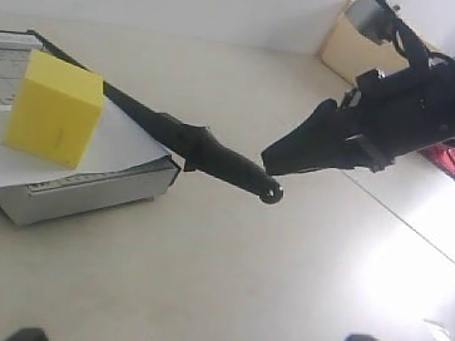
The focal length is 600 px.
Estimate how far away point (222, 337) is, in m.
0.48
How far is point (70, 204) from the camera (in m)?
0.49
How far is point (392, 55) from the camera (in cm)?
129.8
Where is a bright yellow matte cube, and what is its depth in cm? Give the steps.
Position in the image: (57, 110)
Endpoints: (40, 156), (72, 66)
Size in pixels = √((72 − 40)² + (156 − 66)²) = 96 px
Physical size ≈ 7.8 cm
Distance = focal length × physical size ÷ size in pixels = 600 × 7.8 ÷ 96 = 48.8 cm
